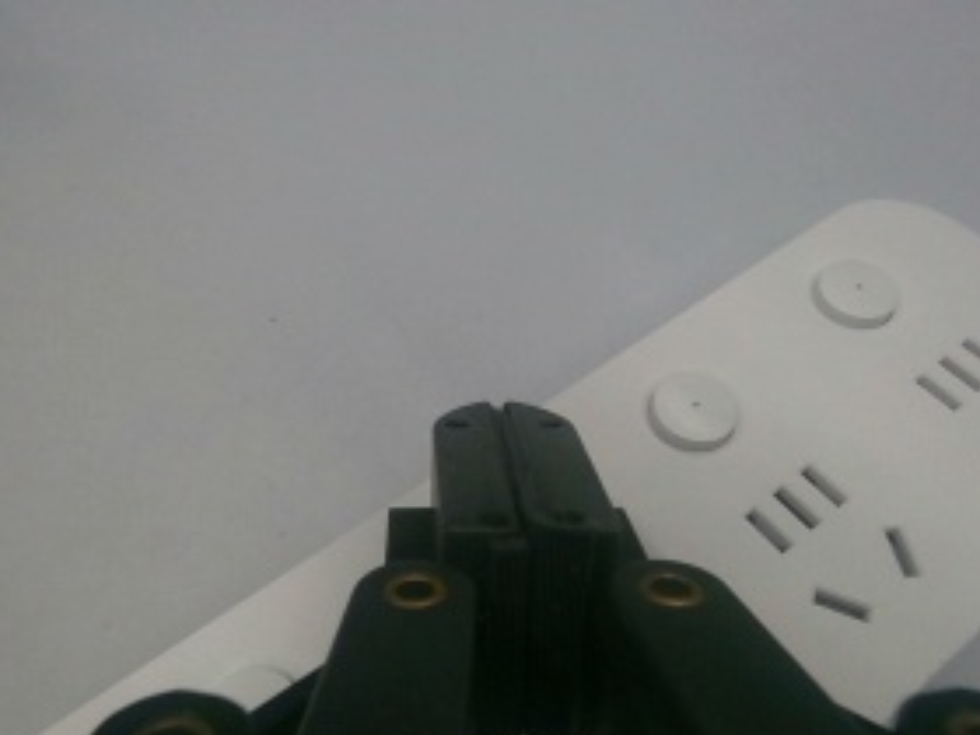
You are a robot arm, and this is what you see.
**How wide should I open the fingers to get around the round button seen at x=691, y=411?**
Best guess: 1.4 centimetres.

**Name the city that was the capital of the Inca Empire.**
Cusco

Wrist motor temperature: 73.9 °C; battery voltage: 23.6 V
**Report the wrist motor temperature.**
The wrist motor temperature is 73.9 °C.

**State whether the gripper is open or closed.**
The gripper is closed, with its two jaws together.

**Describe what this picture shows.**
A black gripper is in front of a white power strip with round buttons and socket slots, lying on a plain pale grey surface.

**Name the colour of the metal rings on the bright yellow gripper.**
The gripper is actually black, not yellow, and its rings are brass-coloured.

